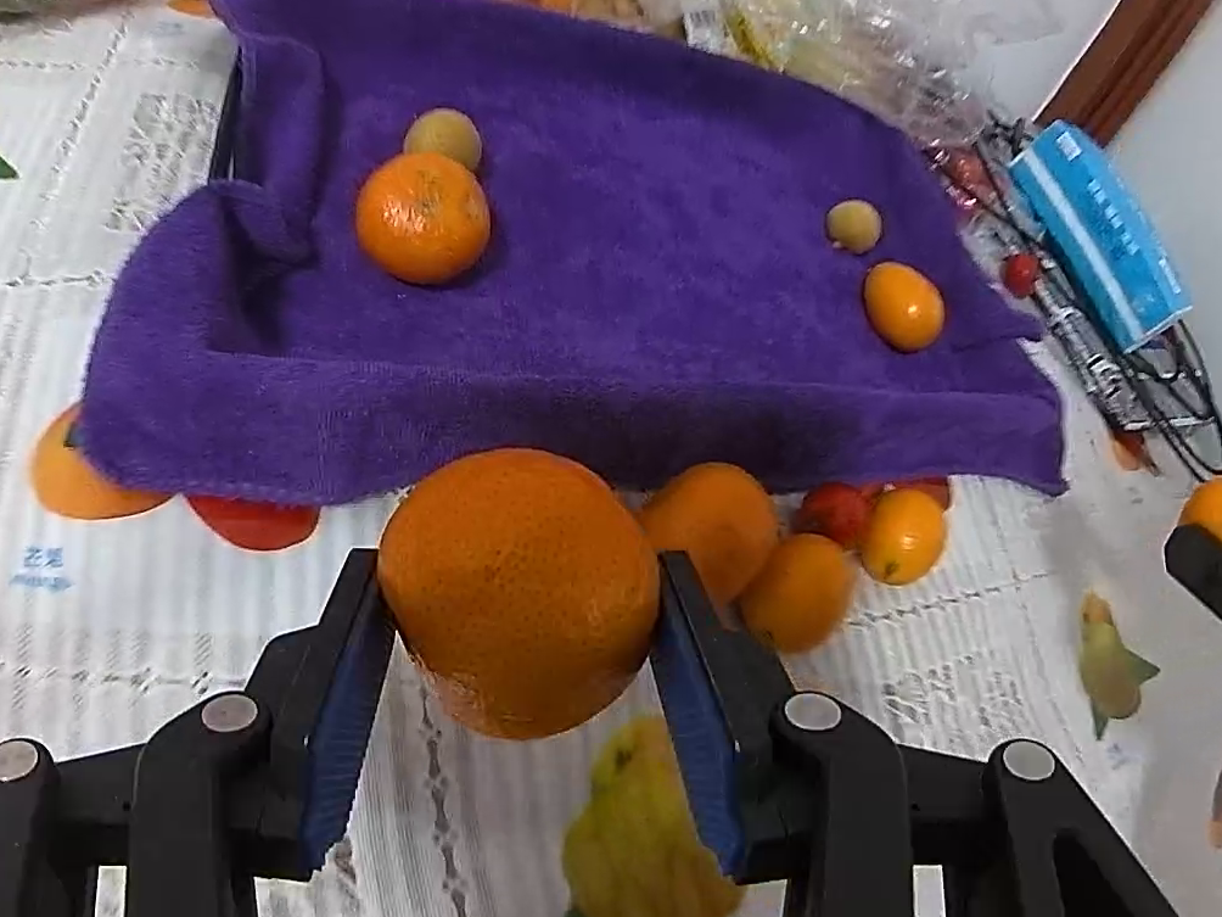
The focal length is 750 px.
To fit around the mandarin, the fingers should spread 0.042 m.
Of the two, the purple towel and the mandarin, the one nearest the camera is the mandarin.
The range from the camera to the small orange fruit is 0.284 m.
